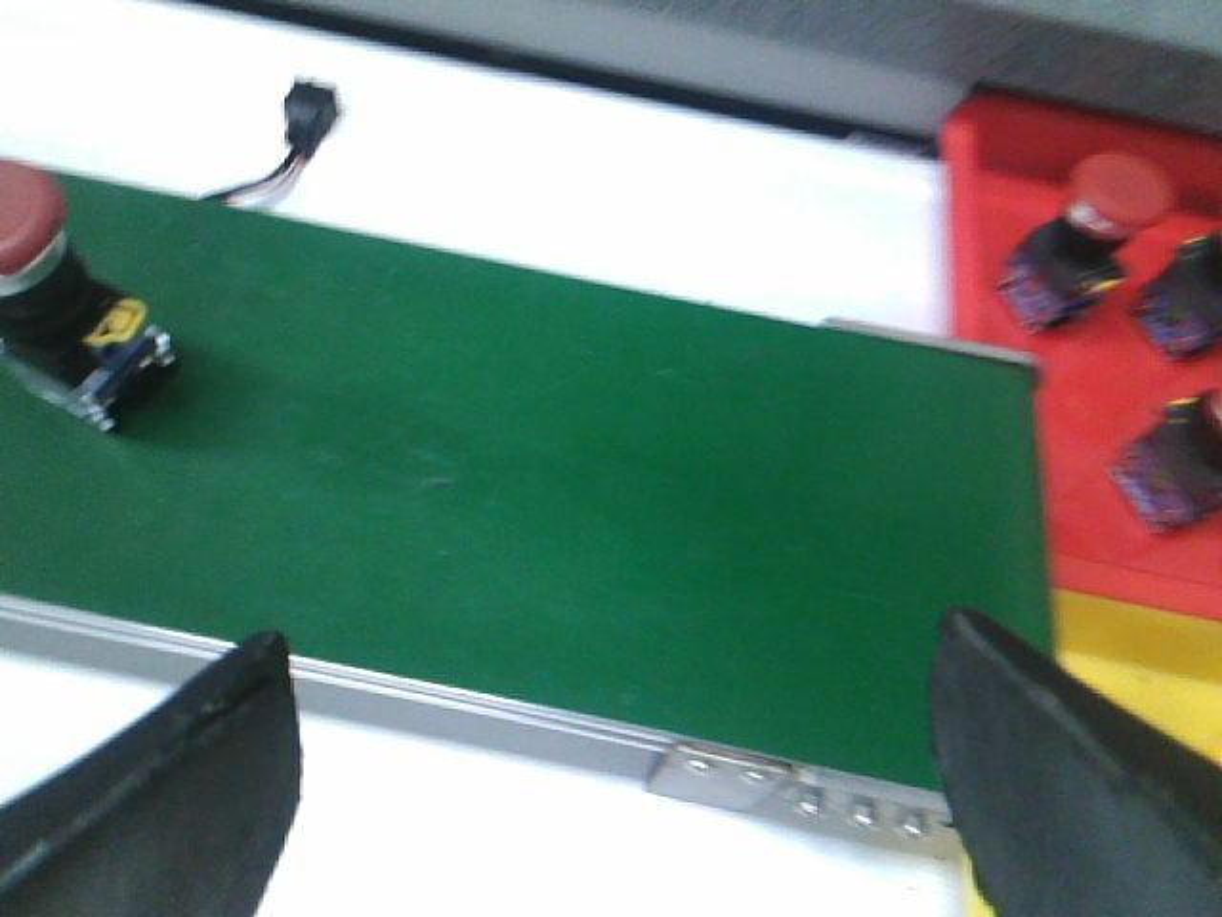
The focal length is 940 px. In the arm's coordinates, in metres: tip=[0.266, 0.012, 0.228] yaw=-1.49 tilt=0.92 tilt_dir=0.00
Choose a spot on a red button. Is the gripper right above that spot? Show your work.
Red button: at (31, 195)
Going straight down, the gripper lands at: (556, 897)
Error right in the image ≈ -0.133 m
Error up in the image ≈ 0.134 m
Image right, in the arm's axes = (cos(yaw), sin(yaw)) = (cos(-1.49), sin(-1.49)) = (0.081, -0.997)
Image up, in the arm's axes = (-sin(yaw), cos(yaw)) = (0.997, 0.081)
Move = error right * image right + error up * image up = -0.133 * (0.081, -0.997) + 0.134 * (0.997, 0.081) = (0.123, 0.143) m
New position = tip + move = (0.266, 0.012) + (0.123, 0.143) = (0.389, 0.155) m
Length of the move = sqrt(0.123^2 + 0.143^2) = 0.189 m
Lined up (within 0.02 m)? 0.189 >= 0.02, so no
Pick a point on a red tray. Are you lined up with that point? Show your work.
Red tray: at (1012, 151)
Going straight down, the gripper lands at: (556, 897)
Error right in the image ≈ 0.214 m
Error up in the image ≈ 0.323 m
Image right, in the arm's axes = (cos(yaw), sin(yaw)) = (cos(-1.49), sin(-1.49)) = (0.081, -0.997)
Image up, in the arm's axes = (-sin(yaw), cos(yaw)) = (0.997, 0.081)
Move = error right * image right + error up * image up = 0.214 * (0.081, -0.997) + 0.323 * (0.997, 0.081) = (0.339, -0.187) m
New position = tip + move = (0.266, 0.012) + (0.339, -0.187) = (0.605, -0.175) m
Length of the move = sqrt(0.339^2 + (-0.187)^2) = 0.387 m
Lined up (within 0.02 m)? 0.387 >= 0.02, so no
